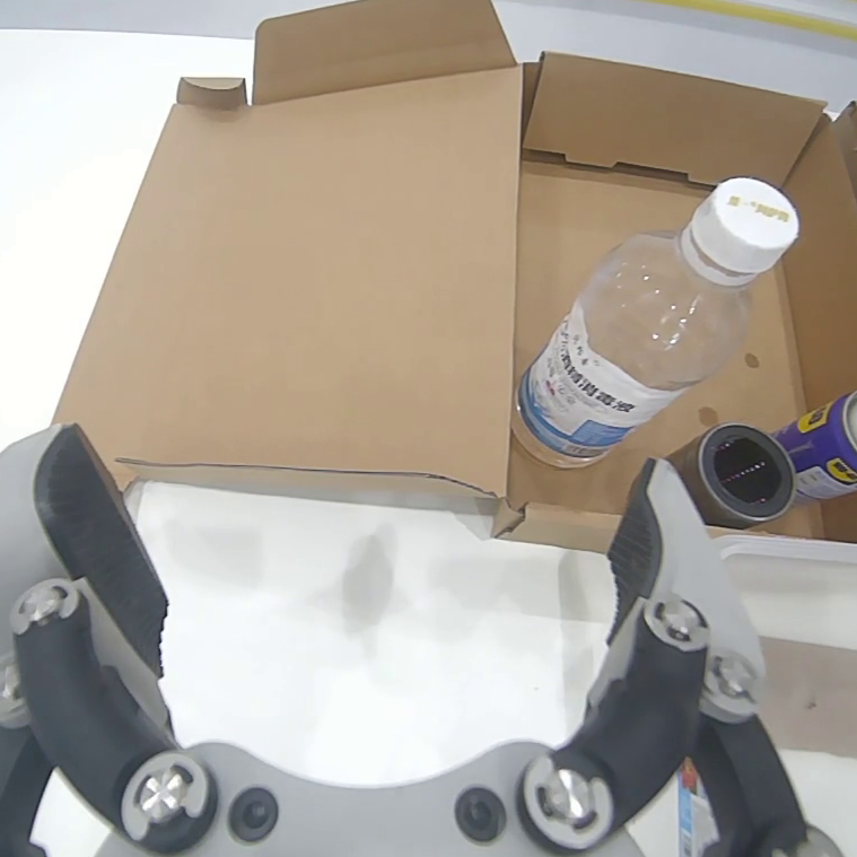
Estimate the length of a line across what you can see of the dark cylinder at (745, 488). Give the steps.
Real span ≈ 4.9 cm
Edge pixels: (711, 429), (766, 522)
Apparent span = √((766 − 711)² + (522 − 429)²) = 108 px
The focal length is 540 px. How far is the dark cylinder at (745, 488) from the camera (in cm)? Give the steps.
Distance = focal length × real span / apparent span = 540 × 4.9 / 108 = 24.5 cm
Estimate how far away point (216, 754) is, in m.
0.065
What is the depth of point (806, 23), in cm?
171.9
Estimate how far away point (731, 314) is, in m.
0.194
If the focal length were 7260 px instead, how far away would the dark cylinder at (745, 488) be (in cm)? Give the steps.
Distance = focal length × real span / apparent span = 7260 × 4.9 / 108 = 329.4 cm
